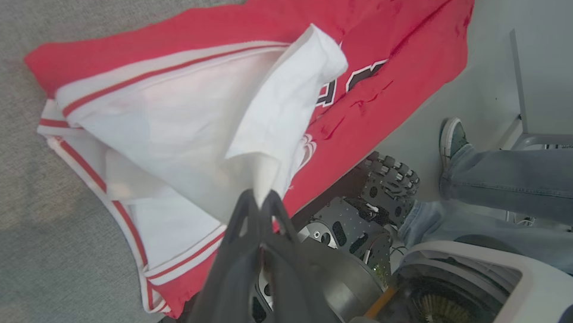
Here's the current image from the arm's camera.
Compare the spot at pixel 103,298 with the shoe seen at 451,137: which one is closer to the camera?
the spot at pixel 103,298
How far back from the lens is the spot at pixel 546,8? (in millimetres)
921 millimetres
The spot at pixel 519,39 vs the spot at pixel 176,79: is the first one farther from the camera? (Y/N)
Y
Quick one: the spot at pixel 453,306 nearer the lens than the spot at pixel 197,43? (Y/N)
N
